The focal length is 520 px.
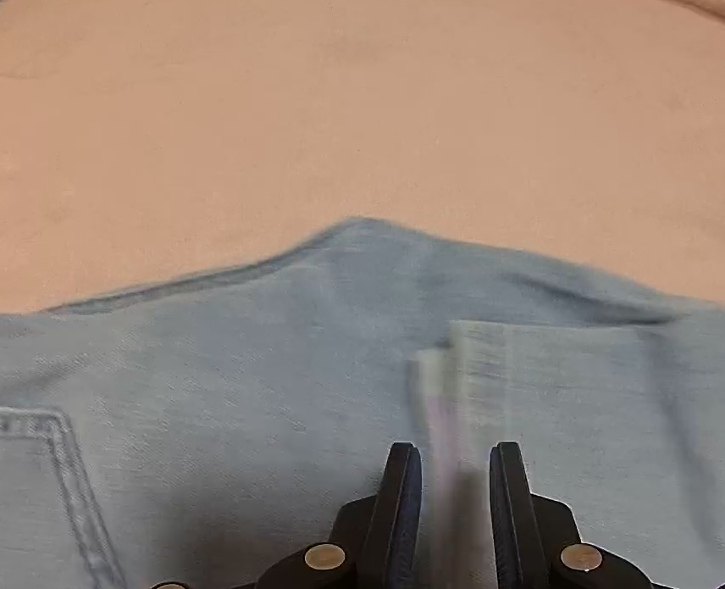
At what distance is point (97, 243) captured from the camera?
0.189 m

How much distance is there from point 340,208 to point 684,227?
6.93 inches

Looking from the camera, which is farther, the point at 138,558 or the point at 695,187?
the point at 695,187

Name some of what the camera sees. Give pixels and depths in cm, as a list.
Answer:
- light-blue denim pants (266, 420): 14.2 cm
- pink bedspread (383, 80): 27.2 cm
- pale hem strip (459, 386): 15.3 cm

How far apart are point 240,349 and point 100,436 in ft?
0.164

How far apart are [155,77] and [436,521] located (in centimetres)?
26.0

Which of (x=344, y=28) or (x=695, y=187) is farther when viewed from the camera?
(x=344, y=28)

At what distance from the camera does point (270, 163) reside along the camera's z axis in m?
0.223

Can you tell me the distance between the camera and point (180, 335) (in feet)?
0.504

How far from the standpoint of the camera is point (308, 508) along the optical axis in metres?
0.130

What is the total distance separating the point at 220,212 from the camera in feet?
0.668

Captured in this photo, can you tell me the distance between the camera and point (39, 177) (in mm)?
209

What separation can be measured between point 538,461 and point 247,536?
8.5 cm

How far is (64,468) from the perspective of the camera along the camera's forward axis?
0.403 feet

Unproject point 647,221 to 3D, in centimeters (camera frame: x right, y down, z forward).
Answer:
(14.0, -3.9, 23.2)

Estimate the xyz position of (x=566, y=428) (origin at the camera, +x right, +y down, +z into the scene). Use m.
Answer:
(0.061, 0.041, 0.147)

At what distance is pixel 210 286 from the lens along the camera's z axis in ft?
0.554

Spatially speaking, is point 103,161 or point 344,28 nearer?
point 103,161
